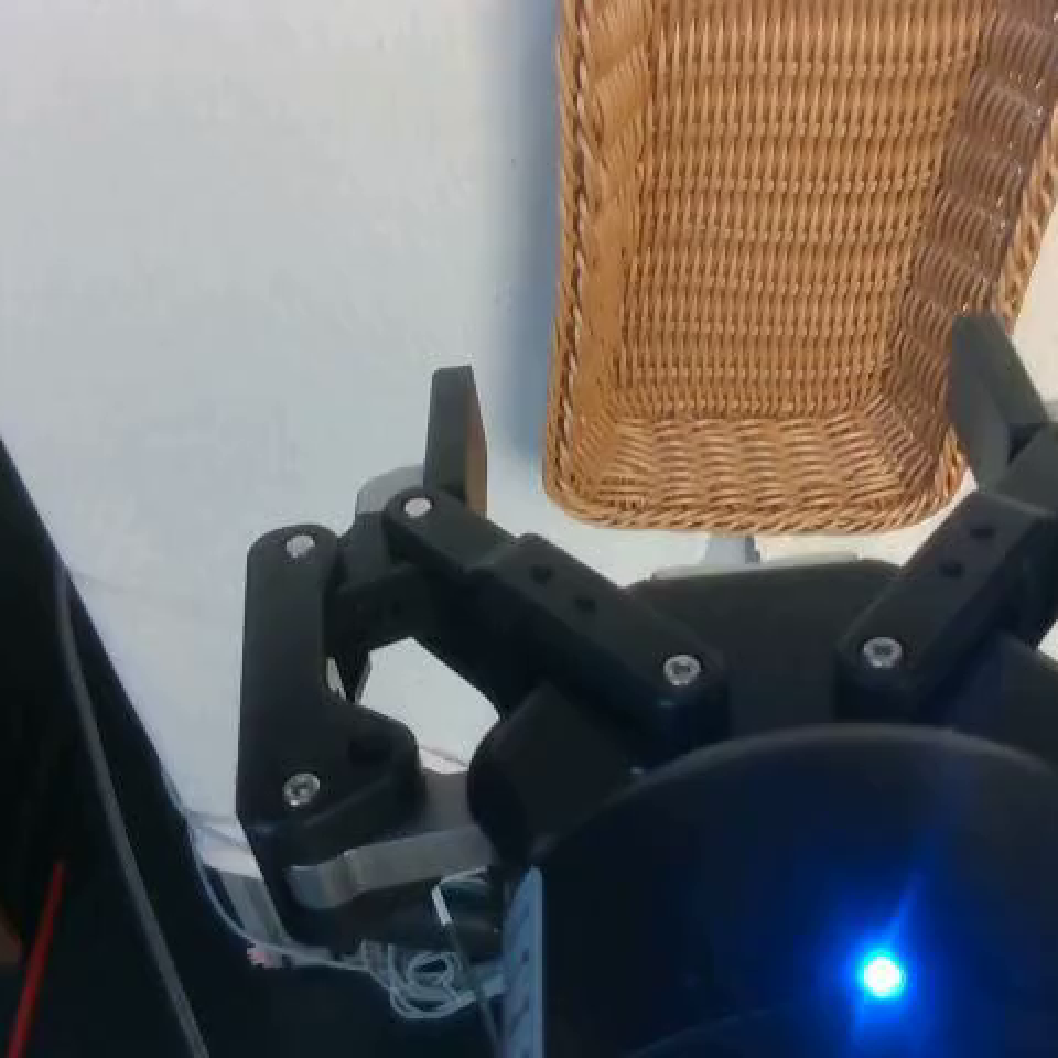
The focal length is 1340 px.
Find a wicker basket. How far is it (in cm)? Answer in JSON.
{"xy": [803, 181], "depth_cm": 56.0}
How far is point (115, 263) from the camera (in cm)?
60.3
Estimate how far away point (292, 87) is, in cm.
54.3
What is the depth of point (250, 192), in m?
0.578
